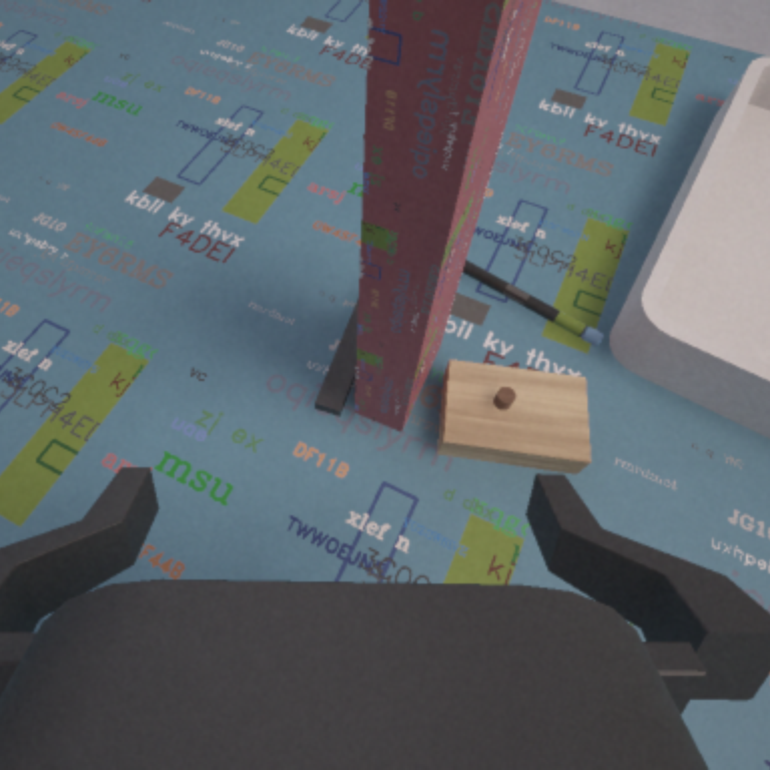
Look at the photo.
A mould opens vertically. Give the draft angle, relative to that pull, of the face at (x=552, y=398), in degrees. 90°
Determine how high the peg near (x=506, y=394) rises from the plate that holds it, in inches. 0.3 inches
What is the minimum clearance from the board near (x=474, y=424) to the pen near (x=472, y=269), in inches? 1.2 inches
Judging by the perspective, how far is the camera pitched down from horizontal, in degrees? 62°
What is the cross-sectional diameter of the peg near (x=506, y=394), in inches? 0.3 inches
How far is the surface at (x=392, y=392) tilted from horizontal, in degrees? 90°
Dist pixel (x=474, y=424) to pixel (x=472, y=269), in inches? 4.0 inches
